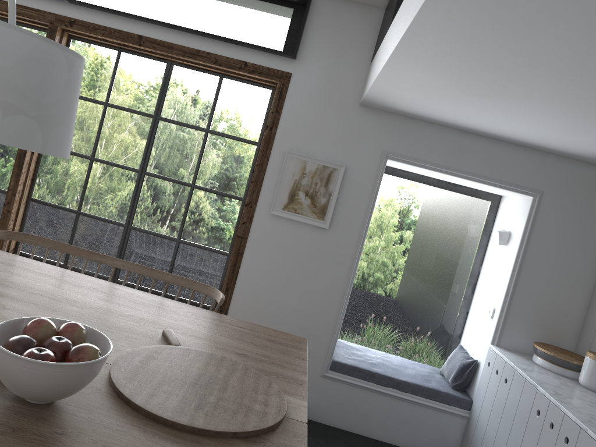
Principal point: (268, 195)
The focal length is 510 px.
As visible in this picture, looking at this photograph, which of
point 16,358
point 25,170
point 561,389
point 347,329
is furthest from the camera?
point 347,329

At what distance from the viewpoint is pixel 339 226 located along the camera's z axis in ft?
12.1

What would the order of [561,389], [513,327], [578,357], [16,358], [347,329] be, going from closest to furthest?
[16,358], [561,389], [578,357], [513,327], [347,329]

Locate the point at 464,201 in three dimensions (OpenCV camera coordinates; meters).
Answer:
(1.60, 0.05, 4.21)

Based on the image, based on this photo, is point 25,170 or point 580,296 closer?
point 580,296

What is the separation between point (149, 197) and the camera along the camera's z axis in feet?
13.0

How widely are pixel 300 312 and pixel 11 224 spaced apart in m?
2.29

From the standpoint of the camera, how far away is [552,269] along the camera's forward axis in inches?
141

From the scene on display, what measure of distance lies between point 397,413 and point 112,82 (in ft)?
10.6

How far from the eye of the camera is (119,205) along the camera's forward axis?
3.97 m

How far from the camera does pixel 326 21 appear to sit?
12.1ft

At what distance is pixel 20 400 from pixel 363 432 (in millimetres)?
2954

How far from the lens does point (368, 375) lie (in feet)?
12.2

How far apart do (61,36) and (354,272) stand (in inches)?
111

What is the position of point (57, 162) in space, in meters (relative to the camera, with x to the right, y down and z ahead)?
(-1.64, -0.26, 4.00)

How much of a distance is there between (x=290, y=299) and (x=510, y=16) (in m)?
2.59

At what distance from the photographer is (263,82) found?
12.6ft

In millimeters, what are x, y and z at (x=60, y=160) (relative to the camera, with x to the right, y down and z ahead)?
(-1614, -272, 3998)

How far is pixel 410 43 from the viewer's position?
6.77 ft

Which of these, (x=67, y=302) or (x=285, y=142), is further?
(x=285, y=142)

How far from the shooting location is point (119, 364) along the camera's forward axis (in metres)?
1.69

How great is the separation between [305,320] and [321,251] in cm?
52
